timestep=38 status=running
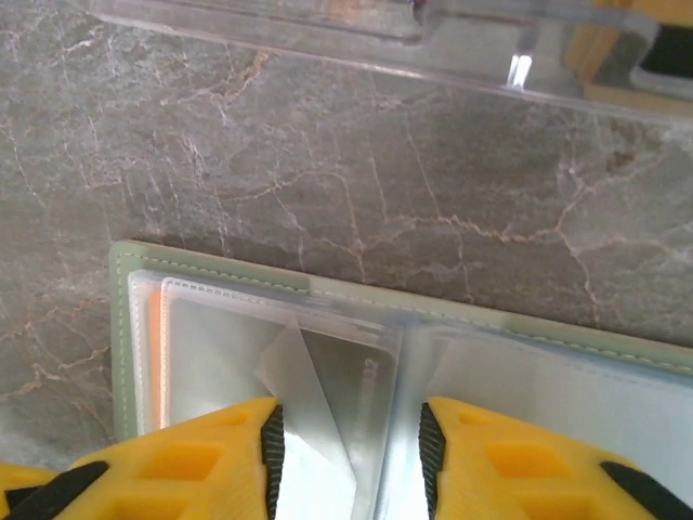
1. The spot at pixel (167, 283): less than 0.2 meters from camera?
Yes
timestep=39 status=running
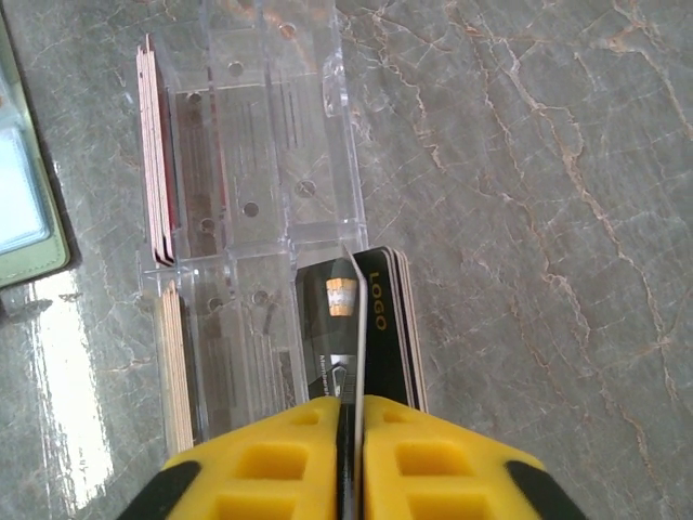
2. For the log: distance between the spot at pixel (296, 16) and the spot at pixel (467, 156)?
The distance is about 0.121 meters.
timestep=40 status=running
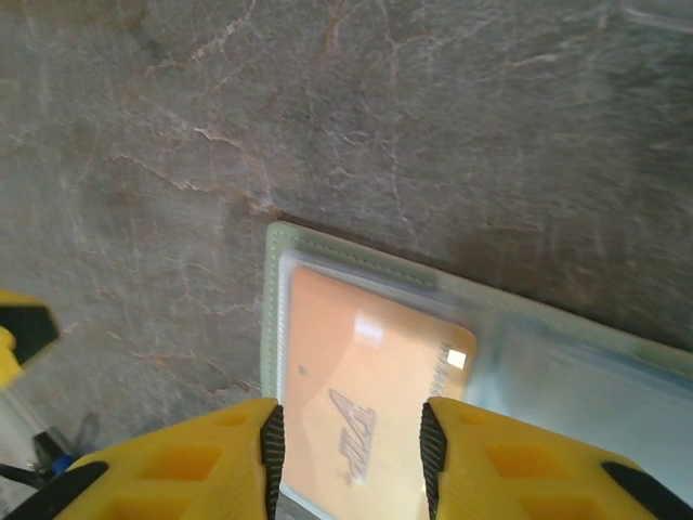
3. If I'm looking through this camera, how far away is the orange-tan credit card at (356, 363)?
The camera is 0.117 meters from the orange-tan credit card at (356, 363).
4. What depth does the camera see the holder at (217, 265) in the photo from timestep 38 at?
It's roughly 0.107 meters from the lens.
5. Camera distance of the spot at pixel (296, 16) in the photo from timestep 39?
Roughly 0.232 meters from the viewpoint.
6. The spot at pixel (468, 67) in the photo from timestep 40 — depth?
Approximately 0.090 meters.
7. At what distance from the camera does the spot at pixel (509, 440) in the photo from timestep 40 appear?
0.070 meters.
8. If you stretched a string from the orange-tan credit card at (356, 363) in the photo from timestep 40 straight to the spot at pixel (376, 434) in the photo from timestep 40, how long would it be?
Around 0.022 meters.
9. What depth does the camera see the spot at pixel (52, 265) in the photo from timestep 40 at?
I'd estimate 0.265 meters.
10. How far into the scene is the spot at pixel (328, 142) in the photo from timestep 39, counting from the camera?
Depth: 0.226 meters.
